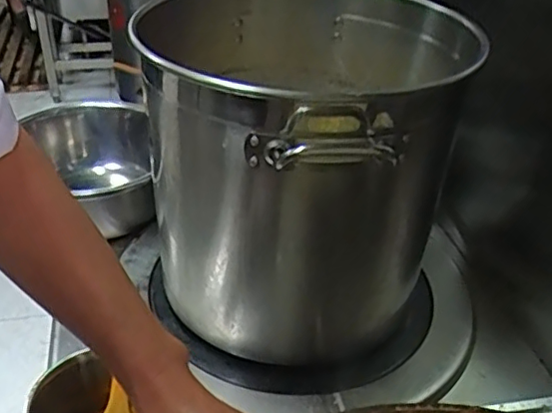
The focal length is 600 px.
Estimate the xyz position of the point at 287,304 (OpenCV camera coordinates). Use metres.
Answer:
(0.016, 0.129, 0.784)

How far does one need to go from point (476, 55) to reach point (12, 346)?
1.347 meters

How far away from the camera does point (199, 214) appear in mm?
726

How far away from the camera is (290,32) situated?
968 mm

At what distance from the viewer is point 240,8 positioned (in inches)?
30.83

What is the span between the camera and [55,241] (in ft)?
1.235

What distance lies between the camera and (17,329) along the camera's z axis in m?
1.569

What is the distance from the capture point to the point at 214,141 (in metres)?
0.688

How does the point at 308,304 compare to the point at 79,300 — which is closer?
the point at 79,300

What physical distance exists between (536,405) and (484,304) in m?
0.303

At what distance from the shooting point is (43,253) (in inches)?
14.69

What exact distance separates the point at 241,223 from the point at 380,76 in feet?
0.991

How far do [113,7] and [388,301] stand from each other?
92.9 centimetres

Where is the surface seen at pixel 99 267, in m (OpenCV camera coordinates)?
(-0.113, 0.039, 0.383)

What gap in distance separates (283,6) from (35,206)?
60.8cm

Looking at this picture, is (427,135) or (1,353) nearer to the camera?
(427,135)

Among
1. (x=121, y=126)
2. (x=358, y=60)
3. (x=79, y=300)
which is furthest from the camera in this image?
(x=121, y=126)

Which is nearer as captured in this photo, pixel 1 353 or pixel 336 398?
pixel 336 398

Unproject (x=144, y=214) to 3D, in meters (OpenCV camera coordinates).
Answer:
(-0.220, 0.014, 1.005)

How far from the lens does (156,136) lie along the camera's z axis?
731 millimetres

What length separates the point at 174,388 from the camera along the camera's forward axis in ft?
1.191

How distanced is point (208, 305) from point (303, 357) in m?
0.147

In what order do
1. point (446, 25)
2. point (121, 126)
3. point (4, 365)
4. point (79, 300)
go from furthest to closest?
1. point (4, 365)
2. point (121, 126)
3. point (446, 25)
4. point (79, 300)
